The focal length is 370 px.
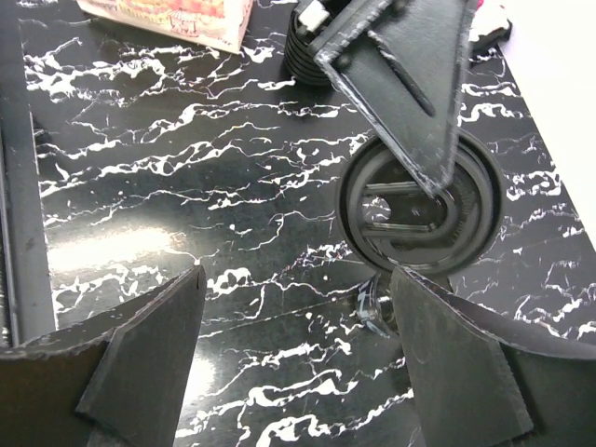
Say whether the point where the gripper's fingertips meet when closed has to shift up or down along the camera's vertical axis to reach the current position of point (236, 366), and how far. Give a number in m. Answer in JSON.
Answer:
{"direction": "down", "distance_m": 0.130}

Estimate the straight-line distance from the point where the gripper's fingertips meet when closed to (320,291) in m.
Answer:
0.29

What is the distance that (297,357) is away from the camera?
0.41m

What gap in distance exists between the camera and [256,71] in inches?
19.69

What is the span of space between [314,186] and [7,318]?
0.36m

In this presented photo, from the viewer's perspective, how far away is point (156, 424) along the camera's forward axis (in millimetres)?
99

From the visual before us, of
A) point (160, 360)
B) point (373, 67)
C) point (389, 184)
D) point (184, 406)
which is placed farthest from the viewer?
point (184, 406)

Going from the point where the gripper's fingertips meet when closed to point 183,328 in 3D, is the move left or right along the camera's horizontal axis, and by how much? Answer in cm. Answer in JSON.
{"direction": "left", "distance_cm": 3.7}

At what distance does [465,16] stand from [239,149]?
0.35 meters

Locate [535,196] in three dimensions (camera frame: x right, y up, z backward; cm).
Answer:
(35.0, 4.7, -53.9)

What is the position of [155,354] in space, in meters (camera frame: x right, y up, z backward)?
(-0.039, -0.034, -0.098)

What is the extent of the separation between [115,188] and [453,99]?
382 mm

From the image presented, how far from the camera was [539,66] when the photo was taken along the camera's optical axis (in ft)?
1.82

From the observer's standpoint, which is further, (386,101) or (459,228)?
(459,228)

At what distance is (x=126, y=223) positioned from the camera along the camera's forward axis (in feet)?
1.34

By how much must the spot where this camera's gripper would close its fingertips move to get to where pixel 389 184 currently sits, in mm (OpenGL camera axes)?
(47, 41, -38)

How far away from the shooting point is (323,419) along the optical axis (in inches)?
15.47

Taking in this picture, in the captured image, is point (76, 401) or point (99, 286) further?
point (99, 286)

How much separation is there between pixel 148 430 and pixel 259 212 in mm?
358

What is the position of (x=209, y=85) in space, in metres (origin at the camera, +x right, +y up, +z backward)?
(-0.121, 0.188, -0.480)

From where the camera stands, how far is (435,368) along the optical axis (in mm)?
100

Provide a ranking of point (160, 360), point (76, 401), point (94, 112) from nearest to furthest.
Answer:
point (76, 401) < point (160, 360) < point (94, 112)

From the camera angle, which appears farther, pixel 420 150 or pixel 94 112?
pixel 94 112

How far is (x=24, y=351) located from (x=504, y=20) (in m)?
0.71

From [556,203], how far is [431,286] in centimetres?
54.9

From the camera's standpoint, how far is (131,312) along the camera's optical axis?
9.5 cm

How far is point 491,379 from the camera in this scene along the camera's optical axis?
71mm
